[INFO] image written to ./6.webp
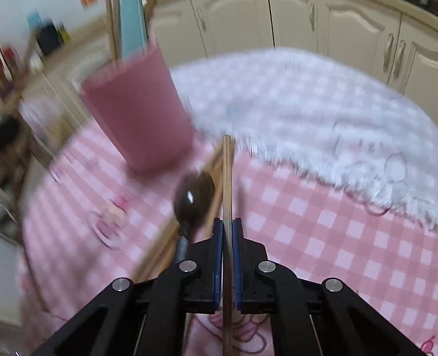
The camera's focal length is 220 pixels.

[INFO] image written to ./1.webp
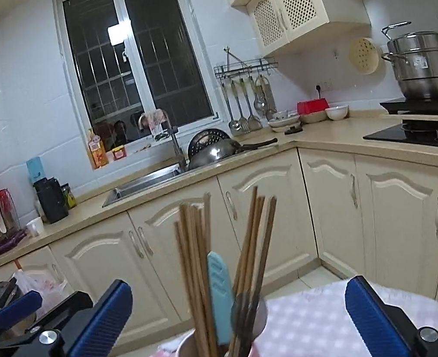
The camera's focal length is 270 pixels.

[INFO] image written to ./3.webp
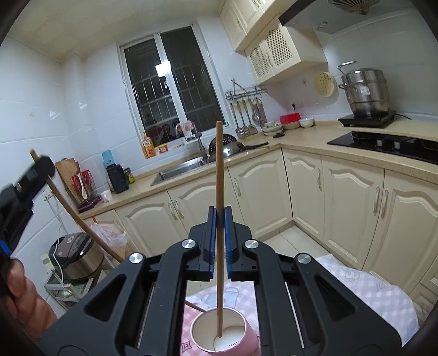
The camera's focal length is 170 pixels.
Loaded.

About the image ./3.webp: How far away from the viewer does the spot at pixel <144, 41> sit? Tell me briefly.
1354 mm from the camera.
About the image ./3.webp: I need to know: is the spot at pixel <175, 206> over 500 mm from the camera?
Yes
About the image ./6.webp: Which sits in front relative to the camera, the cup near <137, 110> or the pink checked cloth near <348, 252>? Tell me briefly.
That's the pink checked cloth.
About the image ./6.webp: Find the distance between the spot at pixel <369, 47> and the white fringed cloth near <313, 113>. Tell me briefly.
Looks like 646 mm.
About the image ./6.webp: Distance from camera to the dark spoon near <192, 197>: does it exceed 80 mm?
Yes
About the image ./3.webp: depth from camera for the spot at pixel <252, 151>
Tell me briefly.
It's roughly 1173 mm from the lens.
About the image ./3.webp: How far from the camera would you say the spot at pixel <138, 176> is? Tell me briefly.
The camera is 1519 mm from the spot at pixel <138, 176>.
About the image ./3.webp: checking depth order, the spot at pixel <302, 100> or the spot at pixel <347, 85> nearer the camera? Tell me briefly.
The nearer one is the spot at pixel <347, 85>.
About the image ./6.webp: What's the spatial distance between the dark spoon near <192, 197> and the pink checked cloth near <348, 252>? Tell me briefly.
About 124 mm, straight-line.
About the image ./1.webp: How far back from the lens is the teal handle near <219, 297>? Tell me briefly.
I'd say 246 mm.
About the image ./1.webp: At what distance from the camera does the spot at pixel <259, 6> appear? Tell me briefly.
It's roughly 1511 mm from the lens.
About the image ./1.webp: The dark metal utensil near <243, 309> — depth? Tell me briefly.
The depth is 220 mm.
